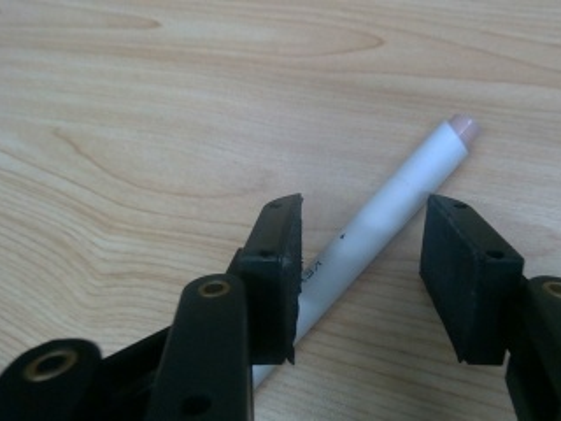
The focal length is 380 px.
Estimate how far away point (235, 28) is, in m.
0.16
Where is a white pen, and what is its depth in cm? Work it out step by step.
Position in the image: (384, 214)
Opposite edges: (361, 209), (391, 236)
Span in the image = √((391 − 361)² + (236 − 209)²) = 40 px
Physical span ≈ 1.2 cm
Distance = focal length × physical span ÷ span in the image = 380 × 1.2 ÷ 40 = 11.4 cm
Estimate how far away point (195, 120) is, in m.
0.14
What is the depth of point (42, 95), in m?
0.16
